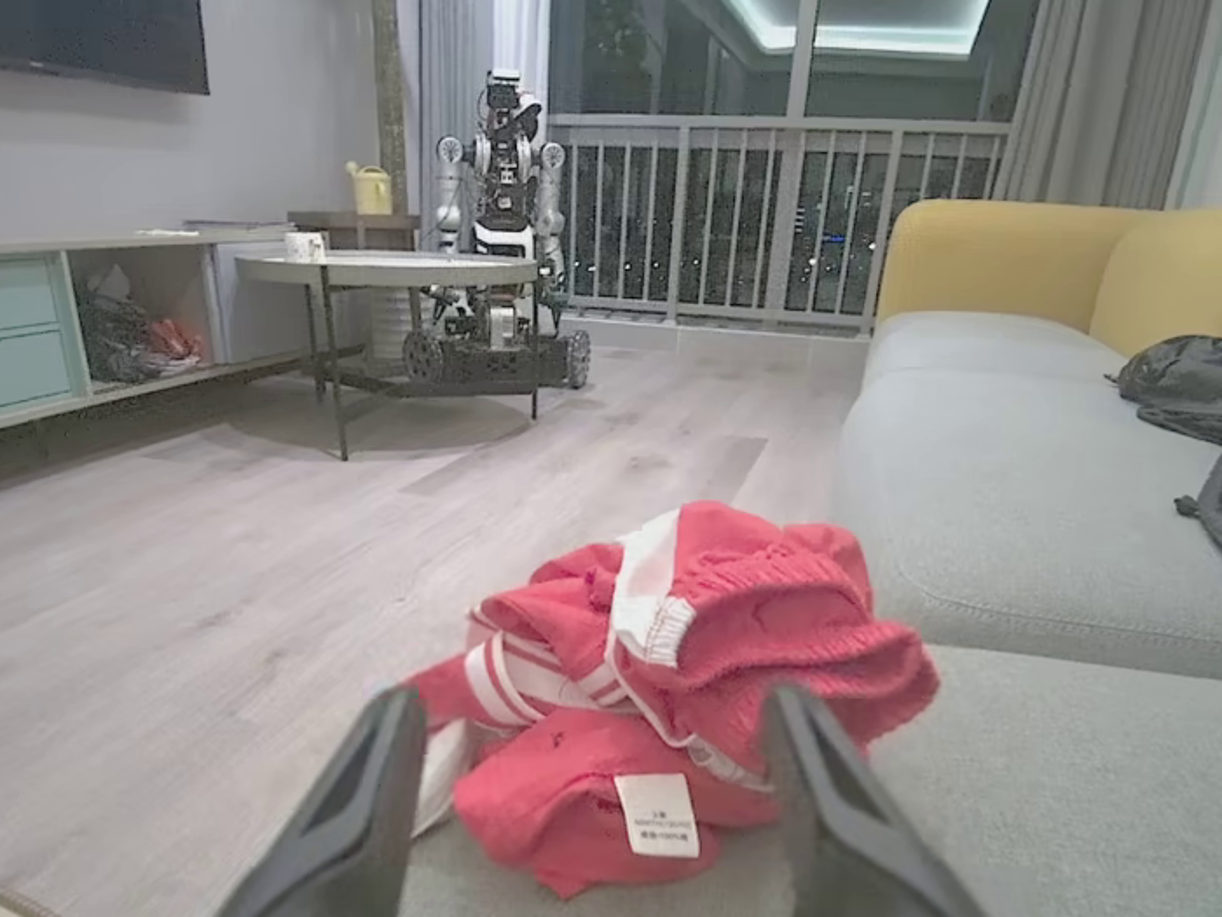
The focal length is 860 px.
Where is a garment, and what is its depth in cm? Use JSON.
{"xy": [629, 655], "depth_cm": 29.3}
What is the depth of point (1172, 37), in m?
2.84
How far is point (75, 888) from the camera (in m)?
0.82
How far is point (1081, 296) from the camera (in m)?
2.42
